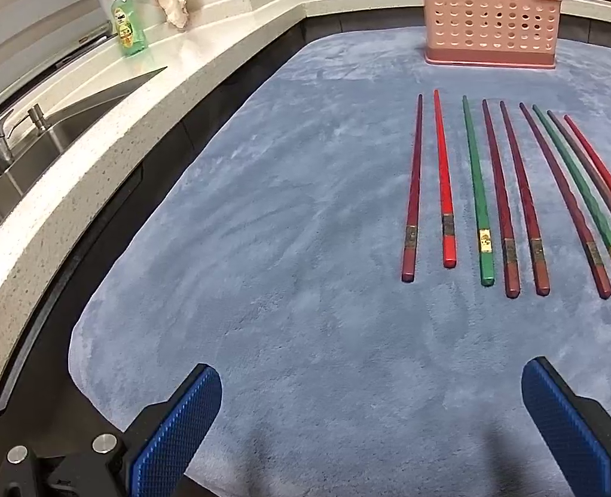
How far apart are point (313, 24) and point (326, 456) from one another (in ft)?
2.862

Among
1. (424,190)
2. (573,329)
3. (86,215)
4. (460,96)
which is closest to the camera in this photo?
(573,329)

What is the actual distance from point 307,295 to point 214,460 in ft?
0.355

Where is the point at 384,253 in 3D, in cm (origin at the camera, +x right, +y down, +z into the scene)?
(4.8, 0.3, 22.0)

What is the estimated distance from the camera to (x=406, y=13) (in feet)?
2.231

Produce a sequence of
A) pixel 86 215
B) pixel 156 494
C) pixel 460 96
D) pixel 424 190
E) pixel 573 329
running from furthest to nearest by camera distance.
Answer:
1. pixel 460 96
2. pixel 86 215
3. pixel 424 190
4. pixel 573 329
5. pixel 156 494

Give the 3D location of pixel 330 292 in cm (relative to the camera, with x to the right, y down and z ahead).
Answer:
(1.4, 2.5, 21.2)

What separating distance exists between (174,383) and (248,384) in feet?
0.160

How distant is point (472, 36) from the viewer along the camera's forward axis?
0.375 m

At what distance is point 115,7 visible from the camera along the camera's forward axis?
0.763 meters

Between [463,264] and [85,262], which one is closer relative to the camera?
[463,264]

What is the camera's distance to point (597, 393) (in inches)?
4.94

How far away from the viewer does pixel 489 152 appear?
0.265 meters

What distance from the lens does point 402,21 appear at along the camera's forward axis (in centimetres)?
69.7

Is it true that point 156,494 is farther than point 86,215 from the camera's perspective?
No

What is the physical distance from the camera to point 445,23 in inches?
14.77

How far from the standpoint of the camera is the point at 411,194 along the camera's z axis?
248 millimetres

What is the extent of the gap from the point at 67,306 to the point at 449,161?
349 millimetres

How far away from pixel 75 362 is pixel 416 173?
0.978 feet

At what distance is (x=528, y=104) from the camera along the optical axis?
1.015 ft

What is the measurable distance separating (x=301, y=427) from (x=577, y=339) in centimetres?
14.9

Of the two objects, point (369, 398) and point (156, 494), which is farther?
point (369, 398)

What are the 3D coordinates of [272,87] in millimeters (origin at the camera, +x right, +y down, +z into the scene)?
(-51, -218, 466)
